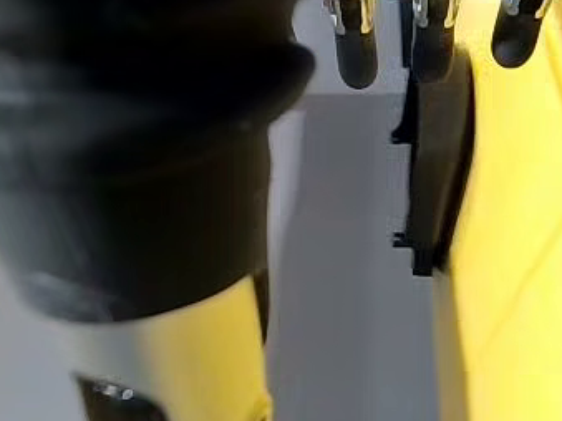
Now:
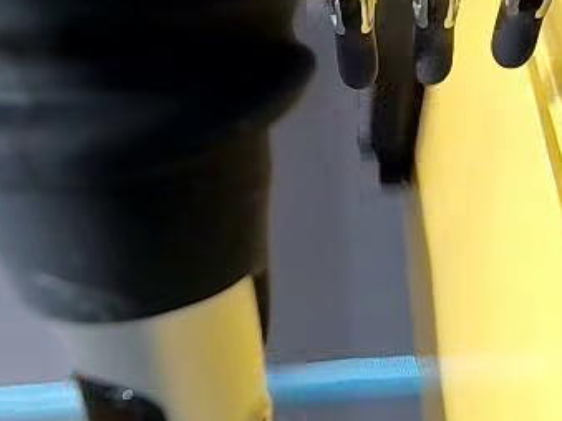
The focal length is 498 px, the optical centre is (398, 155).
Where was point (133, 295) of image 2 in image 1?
on the gripper
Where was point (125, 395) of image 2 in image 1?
on the gripper
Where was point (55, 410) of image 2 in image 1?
out of view
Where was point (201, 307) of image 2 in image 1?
on the gripper
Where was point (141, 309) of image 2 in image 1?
on the gripper
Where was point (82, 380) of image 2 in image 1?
on the gripper
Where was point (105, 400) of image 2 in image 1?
on the gripper
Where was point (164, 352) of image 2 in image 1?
on the gripper
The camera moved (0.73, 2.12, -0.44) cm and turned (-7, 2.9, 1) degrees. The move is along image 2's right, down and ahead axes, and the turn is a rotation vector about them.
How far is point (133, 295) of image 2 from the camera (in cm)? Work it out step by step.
Match in image 1: it moves with the camera, so can't triangulate
Depth ≈ 6.8 cm
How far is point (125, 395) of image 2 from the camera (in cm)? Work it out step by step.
Match in image 1: it moves with the camera, so can't triangulate
Depth ≈ 7.7 cm
